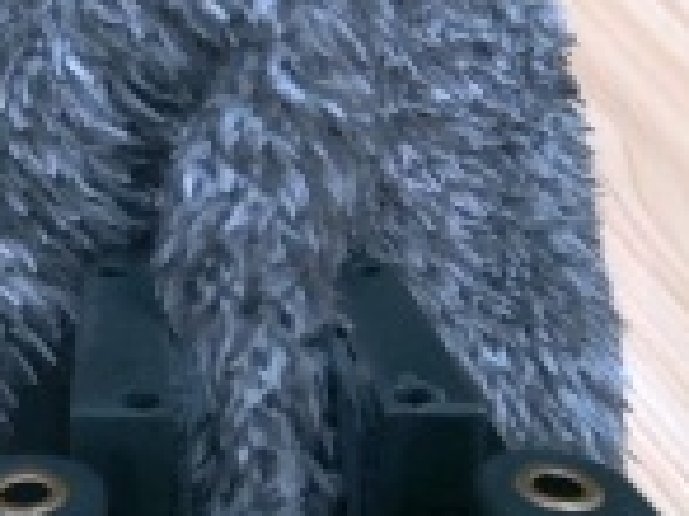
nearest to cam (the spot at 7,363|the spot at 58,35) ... spot at 7,363
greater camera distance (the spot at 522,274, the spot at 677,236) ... spot at 677,236
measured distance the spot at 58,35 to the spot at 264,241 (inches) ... 1.6
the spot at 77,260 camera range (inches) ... 3.9
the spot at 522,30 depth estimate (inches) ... 5.6
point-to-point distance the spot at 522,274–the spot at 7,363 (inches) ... 2.1
